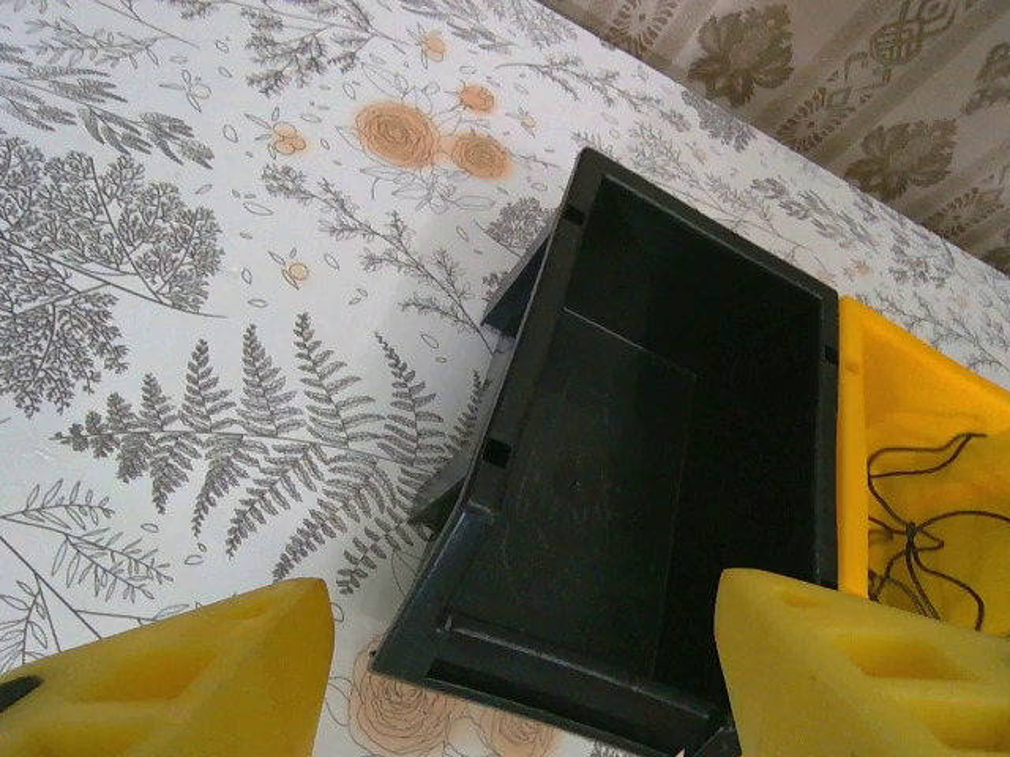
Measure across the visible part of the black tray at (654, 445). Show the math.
Real size ≈ 17.9 cm
Edges: (561, 726), (737, 237)
Size in the image = sqrt((737 - 561)^2 + (726 - 237)^2) = 520 px
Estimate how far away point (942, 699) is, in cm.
5.9
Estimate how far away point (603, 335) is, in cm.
28.6
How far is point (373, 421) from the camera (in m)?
0.233
